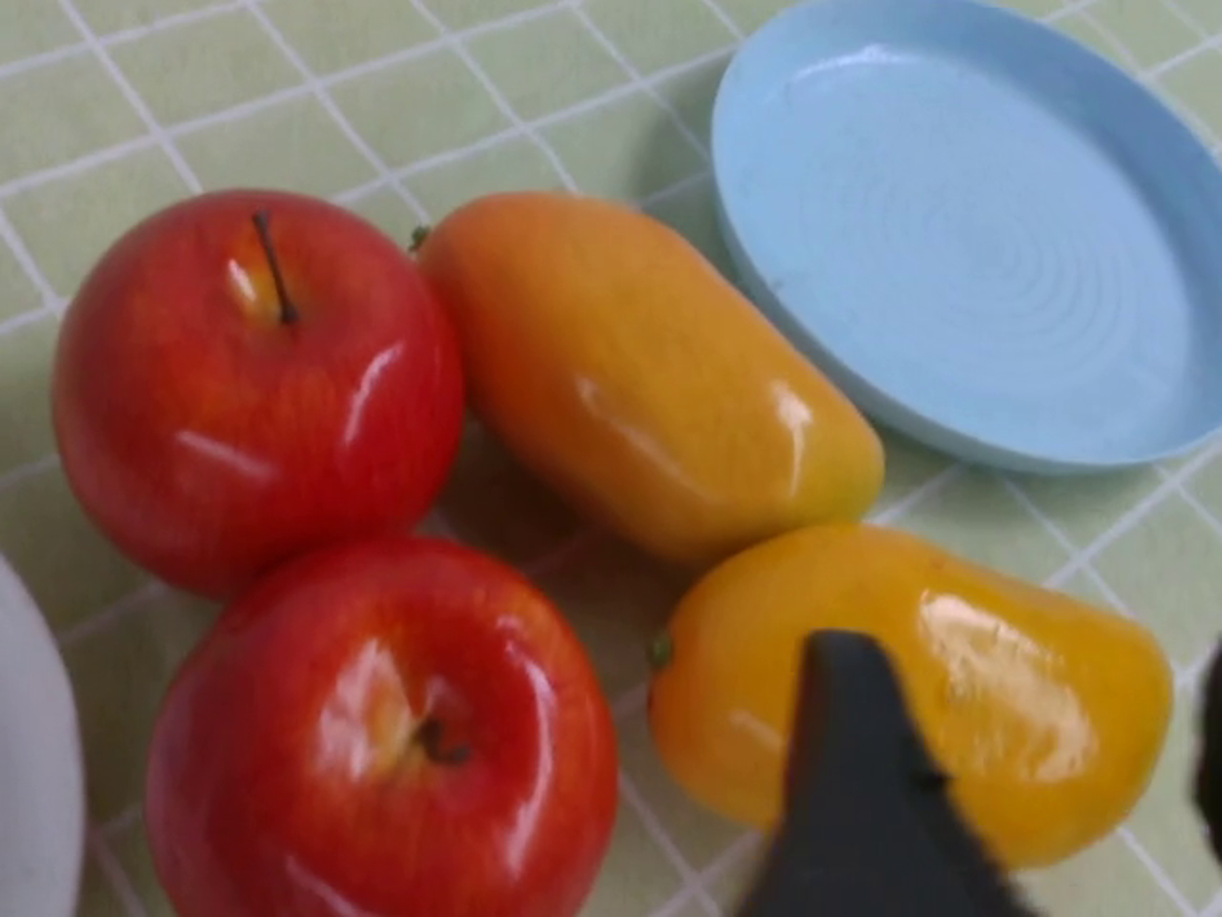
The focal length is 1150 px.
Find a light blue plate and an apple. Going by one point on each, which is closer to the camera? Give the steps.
Light blue plate: at (974, 220), depth ≈ 37.3 cm
Apple: at (256, 377), depth ≈ 21.3 cm
Comparison: 21.3 < 37.3
Closer: apple
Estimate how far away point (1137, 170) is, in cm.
39.5
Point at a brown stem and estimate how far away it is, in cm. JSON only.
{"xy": [291, 316], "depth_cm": 22.1}
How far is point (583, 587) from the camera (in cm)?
28.3
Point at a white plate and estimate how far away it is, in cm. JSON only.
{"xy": [41, 736], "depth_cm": 22.4}
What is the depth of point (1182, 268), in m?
0.380
